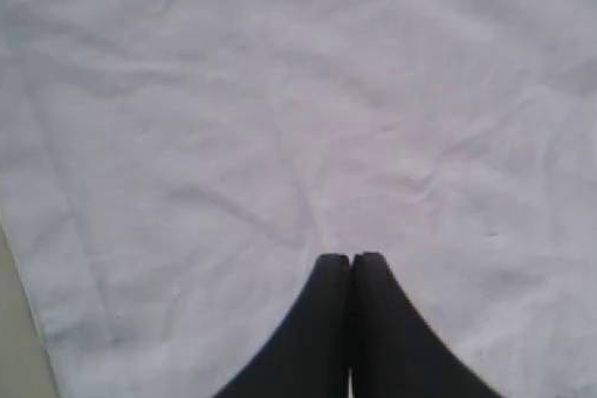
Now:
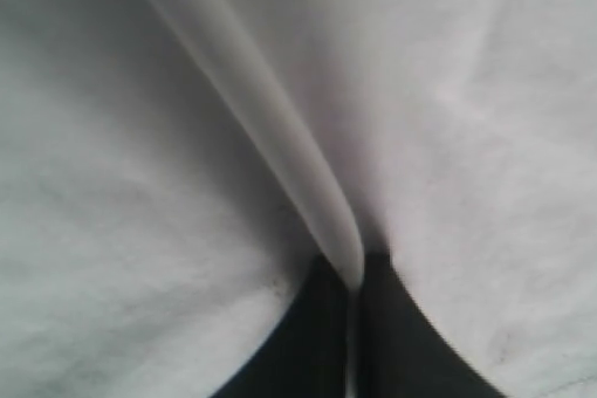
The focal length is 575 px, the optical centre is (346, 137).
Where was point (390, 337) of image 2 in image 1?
on the gripper
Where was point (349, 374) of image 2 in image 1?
on the gripper
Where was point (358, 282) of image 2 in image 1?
on the gripper
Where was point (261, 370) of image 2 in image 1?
on the gripper
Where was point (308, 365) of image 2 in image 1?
on the gripper
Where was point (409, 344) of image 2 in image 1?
on the gripper
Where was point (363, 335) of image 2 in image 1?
on the gripper
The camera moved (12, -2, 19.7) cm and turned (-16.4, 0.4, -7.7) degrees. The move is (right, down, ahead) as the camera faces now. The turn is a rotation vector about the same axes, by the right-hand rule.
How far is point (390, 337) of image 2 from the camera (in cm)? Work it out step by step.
Same point in image 1: it moves with the camera, so can't triangulate
Estimated depth ≈ 8.3 cm
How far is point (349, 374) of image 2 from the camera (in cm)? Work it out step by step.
Same point in image 1: it moves with the camera, so can't triangulate
Estimated depth ≈ 10.8 cm
